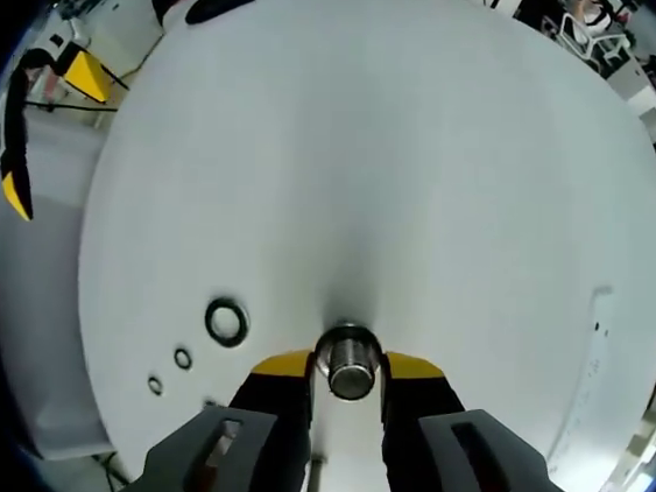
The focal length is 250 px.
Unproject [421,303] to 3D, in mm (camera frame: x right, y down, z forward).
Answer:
(60, 37, 149)

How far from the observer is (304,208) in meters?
0.161

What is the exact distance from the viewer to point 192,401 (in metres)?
0.150

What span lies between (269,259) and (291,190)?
48 mm

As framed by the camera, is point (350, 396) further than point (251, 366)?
No

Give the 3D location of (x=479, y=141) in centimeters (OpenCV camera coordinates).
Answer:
(12.1, -8.5, 15.9)

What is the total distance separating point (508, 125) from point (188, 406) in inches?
14.57

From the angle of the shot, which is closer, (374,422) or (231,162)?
(374,422)

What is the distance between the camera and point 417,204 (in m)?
0.157

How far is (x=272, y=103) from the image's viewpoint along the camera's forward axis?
6.85 inches

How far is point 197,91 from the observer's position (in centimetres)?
18.3

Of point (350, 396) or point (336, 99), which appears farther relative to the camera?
point (336, 99)

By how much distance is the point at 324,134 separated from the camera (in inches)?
6.57

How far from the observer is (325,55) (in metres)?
0.178

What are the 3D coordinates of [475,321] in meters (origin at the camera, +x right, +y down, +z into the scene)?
(0.102, 0.052, 0.145)

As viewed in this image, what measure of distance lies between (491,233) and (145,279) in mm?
273

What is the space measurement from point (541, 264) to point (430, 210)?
0.361 feet

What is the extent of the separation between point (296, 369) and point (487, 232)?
15.3cm

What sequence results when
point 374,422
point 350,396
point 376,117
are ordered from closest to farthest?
point 350,396
point 374,422
point 376,117

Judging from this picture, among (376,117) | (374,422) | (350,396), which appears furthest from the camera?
(376,117)

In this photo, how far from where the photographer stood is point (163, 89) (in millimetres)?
190

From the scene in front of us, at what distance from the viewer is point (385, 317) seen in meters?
0.150

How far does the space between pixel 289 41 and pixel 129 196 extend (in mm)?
216
